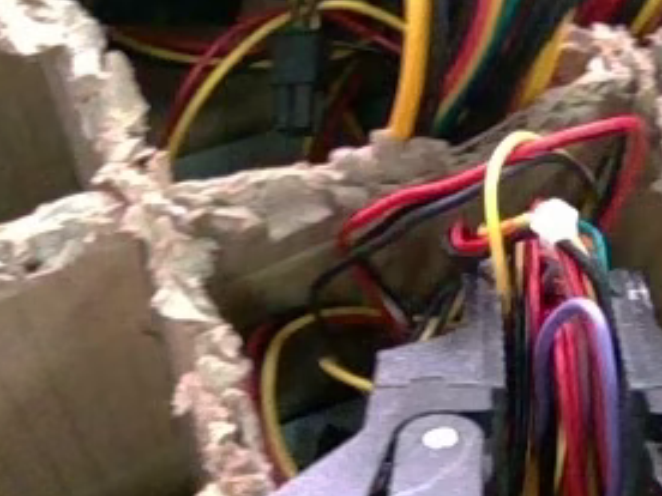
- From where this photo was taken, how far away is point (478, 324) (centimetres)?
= 13.6
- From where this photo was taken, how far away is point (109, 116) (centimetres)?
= 17.7
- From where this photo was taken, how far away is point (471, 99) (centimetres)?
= 18.0
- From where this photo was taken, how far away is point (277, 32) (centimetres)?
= 21.4
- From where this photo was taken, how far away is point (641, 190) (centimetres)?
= 19.5
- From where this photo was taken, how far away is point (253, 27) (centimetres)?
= 21.9
